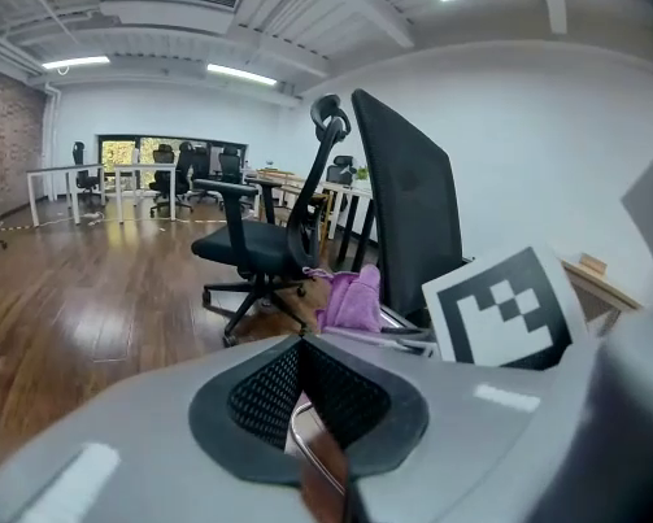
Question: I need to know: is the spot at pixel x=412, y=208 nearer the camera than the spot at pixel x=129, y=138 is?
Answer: Yep.

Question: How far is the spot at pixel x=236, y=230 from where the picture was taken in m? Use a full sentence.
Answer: Seen from the camera, the spot at pixel x=236, y=230 lies at a depth of 0.66 m.

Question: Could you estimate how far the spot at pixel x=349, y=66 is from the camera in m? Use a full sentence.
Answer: The distance from the camera to the spot at pixel x=349, y=66 is 2.25 m.

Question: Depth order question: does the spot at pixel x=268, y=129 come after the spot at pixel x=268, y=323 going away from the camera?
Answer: Yep.

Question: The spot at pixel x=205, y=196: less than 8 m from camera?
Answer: Yep.

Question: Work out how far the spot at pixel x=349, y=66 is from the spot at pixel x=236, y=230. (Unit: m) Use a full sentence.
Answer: The spot at pixel x=349, y=66 and the spot at pixel x=236, y=230 sit about 3.40 m from each other.

